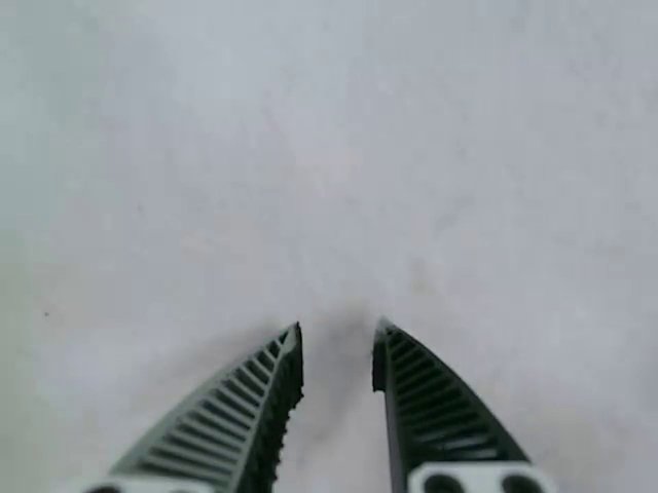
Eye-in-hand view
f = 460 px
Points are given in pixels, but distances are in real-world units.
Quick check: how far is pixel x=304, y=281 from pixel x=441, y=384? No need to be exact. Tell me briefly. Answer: Straight-line distance, pixel x=304, y=281 to pixel x=441, y=384: 6 cm.
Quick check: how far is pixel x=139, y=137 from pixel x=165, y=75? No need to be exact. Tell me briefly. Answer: Straight-line distance, pixel x=139, y=137 to pixel x=165, y=75: 2 cm.
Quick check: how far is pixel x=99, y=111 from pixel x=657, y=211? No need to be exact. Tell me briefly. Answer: Straight-line distance, pixel x=99, y=111 to pixel x=657, y=211: 17 cm.
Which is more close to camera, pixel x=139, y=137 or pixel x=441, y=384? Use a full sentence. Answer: Checking pixel x=139, y=137 against pixel x=441, y=384, the one with less depth is pixel x=441, y=384.
